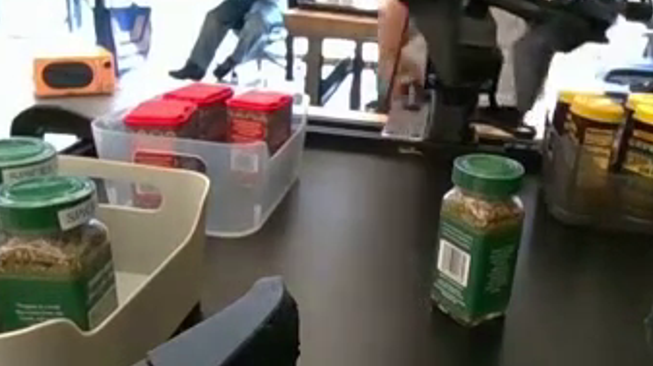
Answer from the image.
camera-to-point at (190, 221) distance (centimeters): 43.9
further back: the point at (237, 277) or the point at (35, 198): point at (237, 277)
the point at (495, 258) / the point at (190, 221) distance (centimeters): 20.6
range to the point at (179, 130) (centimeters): 53.6
